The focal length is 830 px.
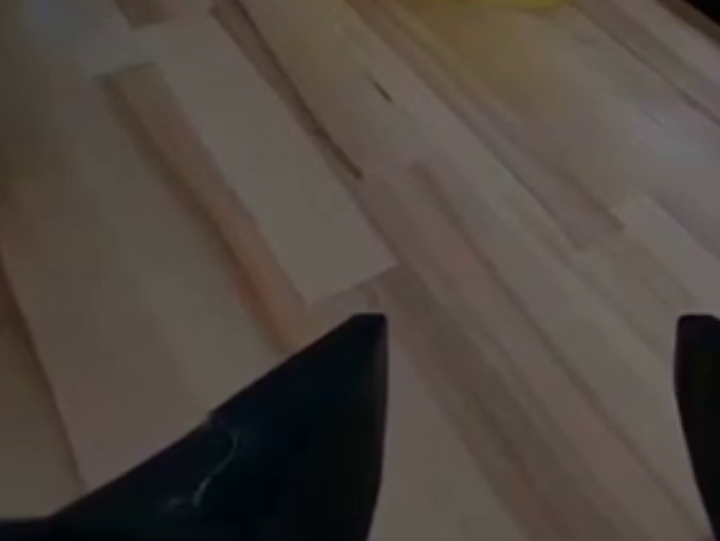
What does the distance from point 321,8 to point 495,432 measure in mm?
268

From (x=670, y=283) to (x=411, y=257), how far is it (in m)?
0.107

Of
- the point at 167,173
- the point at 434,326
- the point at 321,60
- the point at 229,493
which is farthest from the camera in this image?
the point at 321,60

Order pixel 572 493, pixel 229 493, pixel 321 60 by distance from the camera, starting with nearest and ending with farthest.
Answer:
1. pixel 229 493
2. pixel 572 493
3. pixel 321 60

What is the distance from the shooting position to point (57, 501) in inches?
11.02

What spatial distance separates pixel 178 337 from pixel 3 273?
7.7 cm

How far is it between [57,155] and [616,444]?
266 mm

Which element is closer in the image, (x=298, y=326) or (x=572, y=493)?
(x=572, y=493)

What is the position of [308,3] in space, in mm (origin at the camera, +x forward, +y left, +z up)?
(458, 28, 148)

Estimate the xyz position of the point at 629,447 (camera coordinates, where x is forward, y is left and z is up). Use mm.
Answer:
(286, -94, -62)

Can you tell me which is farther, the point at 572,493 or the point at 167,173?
the point at 167,173

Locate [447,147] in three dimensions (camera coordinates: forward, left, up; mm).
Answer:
(384, -41, 57)

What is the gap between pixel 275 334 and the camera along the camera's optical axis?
1.046 feet

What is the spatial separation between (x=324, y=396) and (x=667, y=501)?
231 millimetres

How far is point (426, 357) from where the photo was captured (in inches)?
12.25

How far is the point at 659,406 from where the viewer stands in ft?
0.972

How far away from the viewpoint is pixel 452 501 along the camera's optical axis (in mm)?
276

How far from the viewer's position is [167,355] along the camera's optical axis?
0.314 meters

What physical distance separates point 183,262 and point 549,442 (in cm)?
15.8

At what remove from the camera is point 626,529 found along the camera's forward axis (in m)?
0.268

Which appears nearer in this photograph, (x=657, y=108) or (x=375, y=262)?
(x=375, y=262)

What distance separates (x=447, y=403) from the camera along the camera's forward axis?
299 millimetres

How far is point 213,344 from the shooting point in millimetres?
317
